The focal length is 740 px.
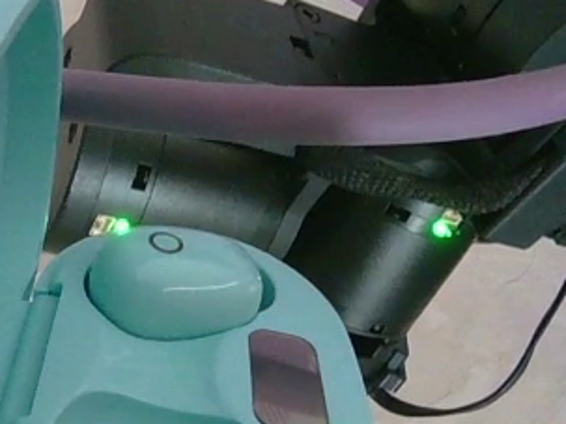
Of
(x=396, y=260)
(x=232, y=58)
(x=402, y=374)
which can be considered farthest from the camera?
(x=402, y=374)

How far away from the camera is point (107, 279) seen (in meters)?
0.084

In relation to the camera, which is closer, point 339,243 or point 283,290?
point 283,290

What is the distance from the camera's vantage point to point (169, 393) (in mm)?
76

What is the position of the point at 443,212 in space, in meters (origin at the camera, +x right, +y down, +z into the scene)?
(0.040, 0.000, 0.191)

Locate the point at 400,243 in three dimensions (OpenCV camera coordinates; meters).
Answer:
(0.030, 0.008, 0.195)

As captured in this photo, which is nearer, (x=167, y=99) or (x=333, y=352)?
(x=333, y=352)

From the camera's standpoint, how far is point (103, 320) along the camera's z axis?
0.270ft

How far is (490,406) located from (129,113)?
0.376m

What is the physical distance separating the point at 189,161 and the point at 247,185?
1.6cm

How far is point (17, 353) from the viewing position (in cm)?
7.6

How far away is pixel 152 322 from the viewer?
0.271 feet

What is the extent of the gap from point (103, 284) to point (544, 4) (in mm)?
111

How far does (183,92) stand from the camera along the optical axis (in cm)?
11.4

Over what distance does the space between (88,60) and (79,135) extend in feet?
0.054

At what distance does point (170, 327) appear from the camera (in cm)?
8.3

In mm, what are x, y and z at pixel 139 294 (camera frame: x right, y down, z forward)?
(-16, 9, 83)

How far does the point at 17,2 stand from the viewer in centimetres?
6.7

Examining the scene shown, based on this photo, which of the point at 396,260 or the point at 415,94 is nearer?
the point at 415,94

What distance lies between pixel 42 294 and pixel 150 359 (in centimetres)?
1.6

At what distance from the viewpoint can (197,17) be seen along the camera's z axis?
0.523 feet

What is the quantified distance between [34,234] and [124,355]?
0.021 metres

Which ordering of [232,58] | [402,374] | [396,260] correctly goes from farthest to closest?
[402,374] → [396,260] → [232,58]
